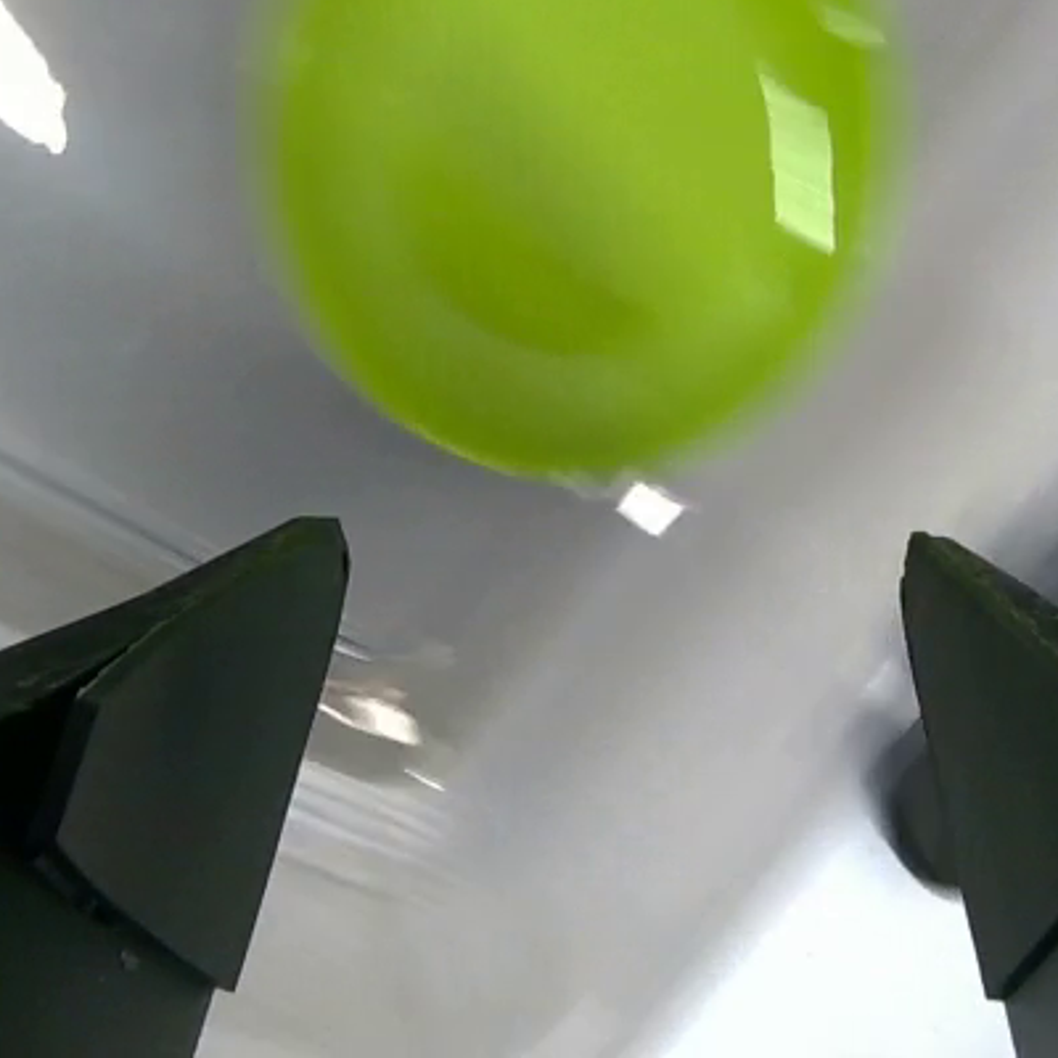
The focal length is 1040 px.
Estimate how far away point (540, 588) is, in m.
0.295
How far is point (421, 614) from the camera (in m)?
0.282
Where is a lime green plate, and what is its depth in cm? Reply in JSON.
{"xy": [580, 104], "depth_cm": 24.3}
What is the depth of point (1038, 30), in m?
0.309
